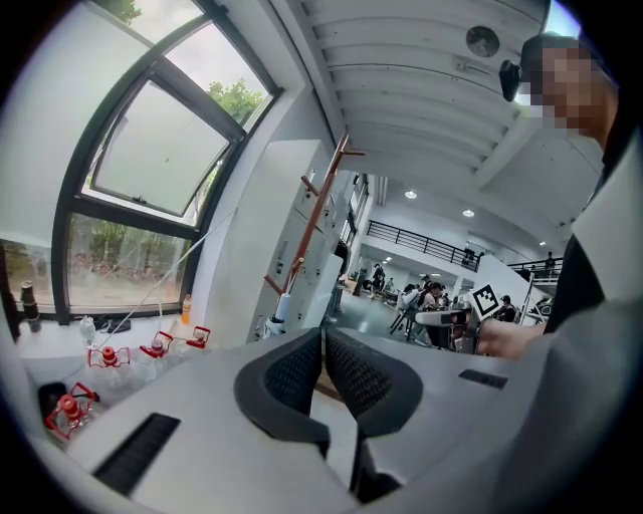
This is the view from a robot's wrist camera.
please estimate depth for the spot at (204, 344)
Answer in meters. Its depth is about 0.737 meters.
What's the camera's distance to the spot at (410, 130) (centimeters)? Estimated at 142.4 centimeters.
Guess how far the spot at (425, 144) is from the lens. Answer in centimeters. Maybe 152.1 centimeters.
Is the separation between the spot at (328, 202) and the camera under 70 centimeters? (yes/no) No.
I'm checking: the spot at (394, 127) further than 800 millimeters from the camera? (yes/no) Yes.
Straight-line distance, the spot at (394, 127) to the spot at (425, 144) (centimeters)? Just about 47.5 centimeters.
